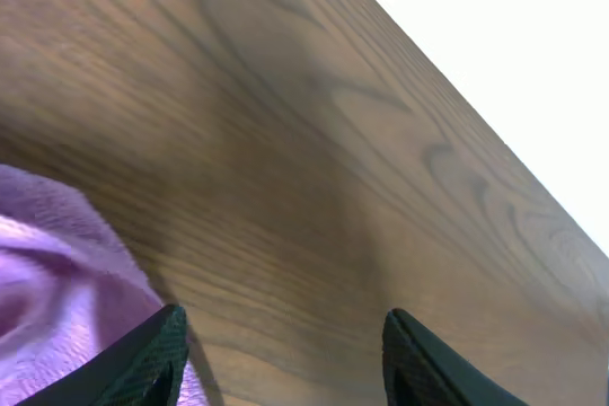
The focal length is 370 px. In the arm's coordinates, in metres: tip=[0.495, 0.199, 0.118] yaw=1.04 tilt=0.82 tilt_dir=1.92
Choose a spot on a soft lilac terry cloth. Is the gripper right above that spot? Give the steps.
Soft lilac terry cloth: at (41, 293)
Spot straight below the gripper: (155, 297)
Error right in the image: about -0.052 m
Error up in the image: about 0.004 m
Image right, in the arm's axes = (cos(yaw), sin(yaw)) = (cos(1.04), sin(1.04)) = (0.506, 0.862)
Image up, in the arm's axes = (-sin(yaw), cos(yaw)) = (-0.862, 0.506)
Move = error right * image right + error up * image up = -0.052 * (0.506, 0.862) + 0.004 * (-0.862, 0.506) = (-0.030, -0.043) m
New position = tip + move = (0.495, 0.199) + (-0.030, -0.043) = (0.465, 0.156) m
Distance to move = sqrt((-0.030)^2 + (-0.043)^2) = 0.052 m
Lined up (within 0.02 m)? 0.052 >= 0.02, so no
